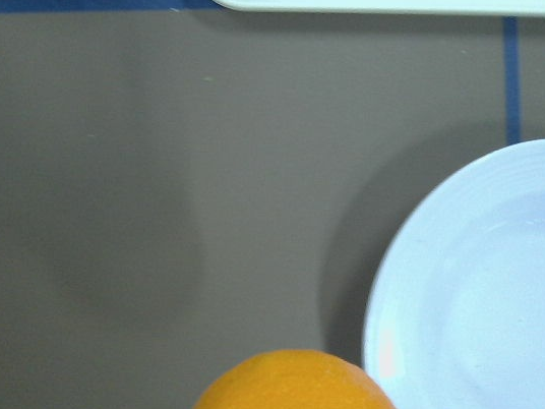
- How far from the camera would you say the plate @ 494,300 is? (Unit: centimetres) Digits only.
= 27.7
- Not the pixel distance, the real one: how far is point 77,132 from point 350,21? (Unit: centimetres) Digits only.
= 16.3
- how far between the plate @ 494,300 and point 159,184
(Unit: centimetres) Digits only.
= 20.3
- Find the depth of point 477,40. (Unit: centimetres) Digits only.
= 27.3
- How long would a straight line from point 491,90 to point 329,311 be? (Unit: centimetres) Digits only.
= 15.8
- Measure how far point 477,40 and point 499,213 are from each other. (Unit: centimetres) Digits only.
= 10.1
